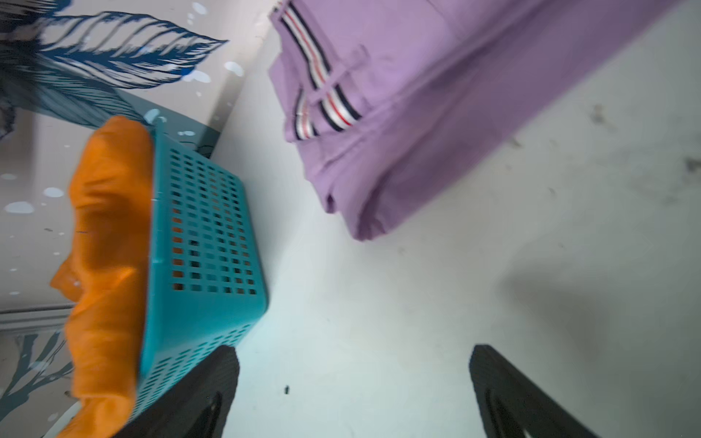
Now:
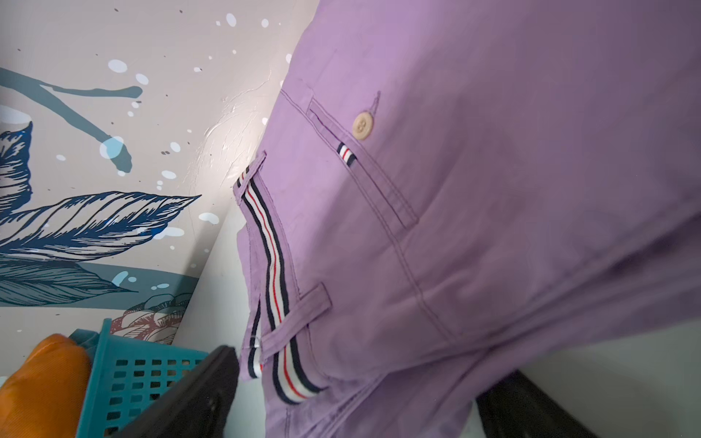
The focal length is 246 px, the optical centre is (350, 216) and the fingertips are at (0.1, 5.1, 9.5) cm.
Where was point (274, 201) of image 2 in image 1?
[313, 14]
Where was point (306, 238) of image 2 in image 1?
[346, 23]
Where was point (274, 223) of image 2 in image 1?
[313, 31]
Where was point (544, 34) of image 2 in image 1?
out of view
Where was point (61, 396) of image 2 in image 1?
[139, 152]
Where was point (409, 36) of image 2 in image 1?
out of view
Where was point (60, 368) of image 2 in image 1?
[133, 133]
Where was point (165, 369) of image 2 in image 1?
[207, 170]
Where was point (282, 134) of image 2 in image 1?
out of view
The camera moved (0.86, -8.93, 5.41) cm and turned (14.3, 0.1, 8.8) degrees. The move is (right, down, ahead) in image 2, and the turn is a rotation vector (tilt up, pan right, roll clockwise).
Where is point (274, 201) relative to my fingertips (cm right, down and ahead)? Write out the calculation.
In image 1: (313, 14)
Lens distortion: small, but non-square pixels can throw off triangulation
Depth ≈ 20.6 cm
Right of the camera = (x - centre x) * depth / focal length = (274 - 350) * 20.6 / 246 = -6.4 cm
Down from the camera = (y - centre y) * depth / focal length = (201 - 216) * 20.6 / 246 = -1.3 cm
Offset = (right, down, depth) - fingertips = (-6.4, -1.3, 20.6) - (0.1, 5.1, 9.5) = (-6.5, -6.4, 11.1) cm
Is that point where the fingertips would close? no
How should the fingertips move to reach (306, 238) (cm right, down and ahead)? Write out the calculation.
In image 1: (346, 23)
Lens distortion: small, but non-square pixels can throw off triangulation
Depth ≈ 15.7 cm
Right of the camera = (x - centre x) * depth / focal length = (306 - 350) * 15.7 / 246 = -2.8 cm
Down from the camera = (y - centre y) * depth / focal length = (238 - 216) * 15.7 / 246 = 1.4 cm
Offset = (right, down, depth) - fingertips = (-2.8, 1.4, 15.7) - (0.1, 5.1, 9.5) = (-2.9, -3.7, 6.2) cm
Is that point where the fingertips would close? no
